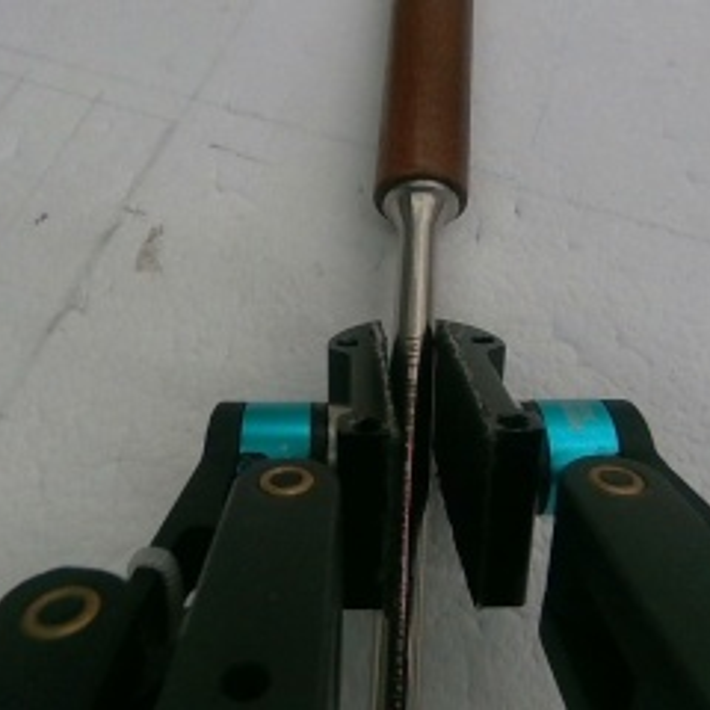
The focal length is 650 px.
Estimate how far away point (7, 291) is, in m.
0.13
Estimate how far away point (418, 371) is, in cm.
9.7
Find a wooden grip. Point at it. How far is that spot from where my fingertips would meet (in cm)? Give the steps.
Where the fingertips would meet: pixel (393, 391), depth ≈ 11.2 cm
Wooden grip: pixel (424, 143), depth ≈ 10.5 cm
Ahead = object depth - fingertip depth = 10.5 - 11.2 = -0.7 cm
Right of the fingertips ≈ 0.5 cm
Down from the fingertips ≈ -4.1 cm
Straight-line distance = √(ahead² + right² + down²) = √((-0.7)² + 0.5² + (-4.1)²) = 4.2 cm
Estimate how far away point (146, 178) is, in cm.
13.7
